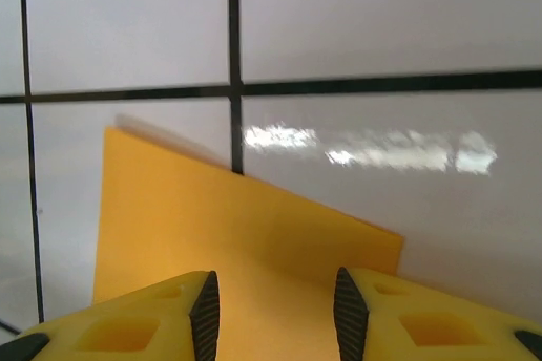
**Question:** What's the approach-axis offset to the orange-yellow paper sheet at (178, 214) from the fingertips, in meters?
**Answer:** 0.030 meters

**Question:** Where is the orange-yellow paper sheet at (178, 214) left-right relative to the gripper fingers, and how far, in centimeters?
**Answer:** 2.9 centimeters left

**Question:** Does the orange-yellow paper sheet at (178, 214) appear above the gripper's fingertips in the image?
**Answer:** yes

